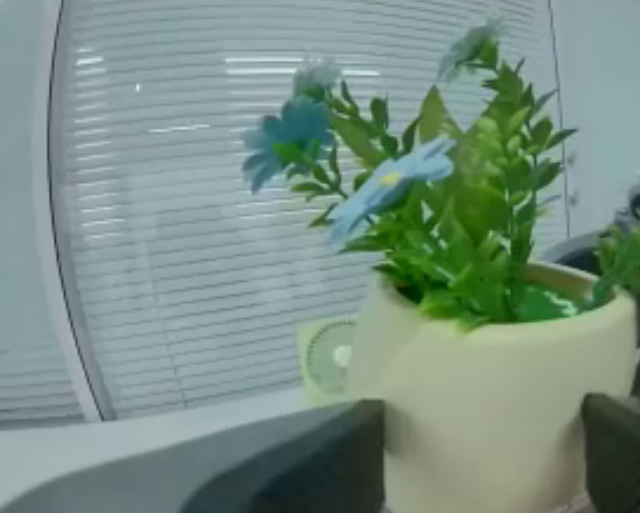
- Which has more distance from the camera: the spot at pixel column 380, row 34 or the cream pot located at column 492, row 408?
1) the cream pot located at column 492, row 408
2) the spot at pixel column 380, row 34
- 2
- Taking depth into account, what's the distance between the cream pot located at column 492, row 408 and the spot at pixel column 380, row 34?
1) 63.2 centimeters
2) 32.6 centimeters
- 1
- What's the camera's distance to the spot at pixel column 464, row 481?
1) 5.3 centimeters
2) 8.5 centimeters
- 2
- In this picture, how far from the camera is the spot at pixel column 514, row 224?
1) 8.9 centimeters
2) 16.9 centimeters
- 1
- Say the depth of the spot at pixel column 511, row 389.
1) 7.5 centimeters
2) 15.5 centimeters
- 1
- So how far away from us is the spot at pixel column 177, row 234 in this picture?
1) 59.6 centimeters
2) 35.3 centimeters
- 1
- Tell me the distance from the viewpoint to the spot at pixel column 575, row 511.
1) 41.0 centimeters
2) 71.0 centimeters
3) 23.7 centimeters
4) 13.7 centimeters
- 2
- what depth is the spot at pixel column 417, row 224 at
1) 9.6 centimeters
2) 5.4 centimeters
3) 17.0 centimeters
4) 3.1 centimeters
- 1
